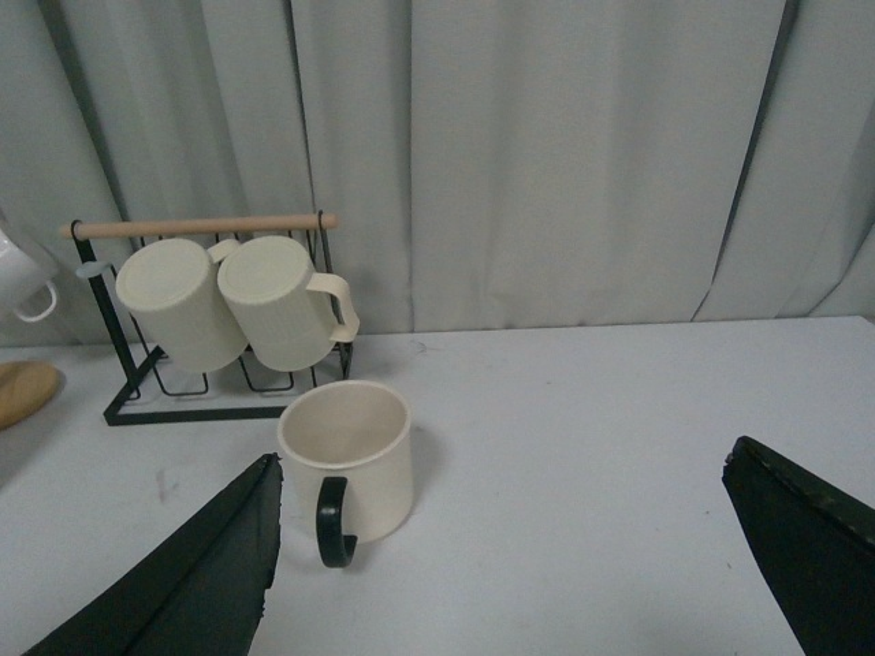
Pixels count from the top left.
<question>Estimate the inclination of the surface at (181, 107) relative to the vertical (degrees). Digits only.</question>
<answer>4</answer>
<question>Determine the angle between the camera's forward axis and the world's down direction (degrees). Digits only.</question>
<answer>60</answer>
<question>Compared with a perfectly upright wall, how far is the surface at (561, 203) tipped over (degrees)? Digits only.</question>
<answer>6</answer>
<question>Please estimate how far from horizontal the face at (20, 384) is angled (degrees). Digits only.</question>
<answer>3</answer>
